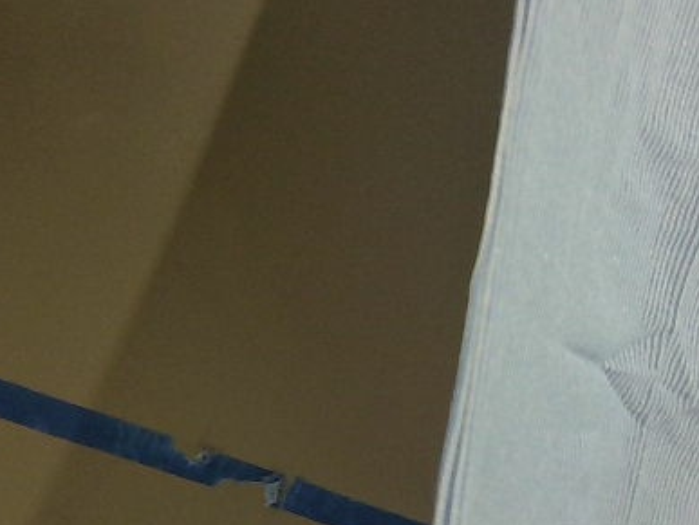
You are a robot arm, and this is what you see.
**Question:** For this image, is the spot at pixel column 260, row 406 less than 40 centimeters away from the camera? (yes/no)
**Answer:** yes

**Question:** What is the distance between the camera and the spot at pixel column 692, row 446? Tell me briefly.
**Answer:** It's roughly 26.0 centimeters from the lens.

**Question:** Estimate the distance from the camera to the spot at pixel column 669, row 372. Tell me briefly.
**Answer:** Depth: 25.1 centimeters.

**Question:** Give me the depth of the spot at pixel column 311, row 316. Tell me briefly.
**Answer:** 24.0 centimeters or so.

